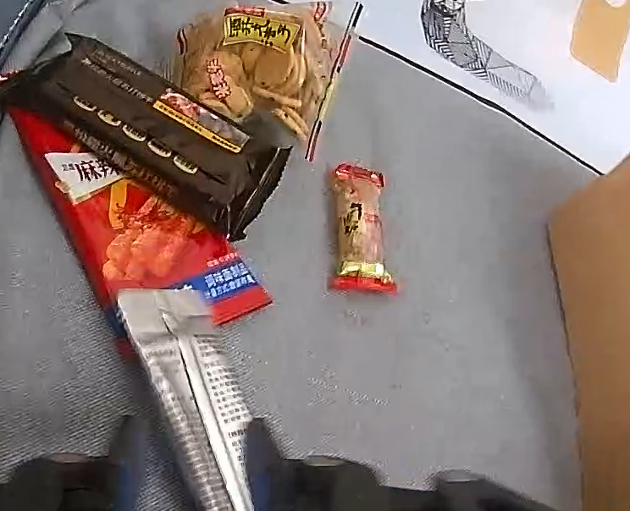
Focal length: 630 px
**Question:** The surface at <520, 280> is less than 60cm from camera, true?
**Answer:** yes

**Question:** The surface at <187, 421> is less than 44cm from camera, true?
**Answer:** yes

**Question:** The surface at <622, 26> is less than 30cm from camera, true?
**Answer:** no

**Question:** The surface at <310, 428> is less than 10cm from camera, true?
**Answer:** no

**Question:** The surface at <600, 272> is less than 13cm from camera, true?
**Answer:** no

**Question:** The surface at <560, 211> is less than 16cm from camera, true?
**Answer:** no

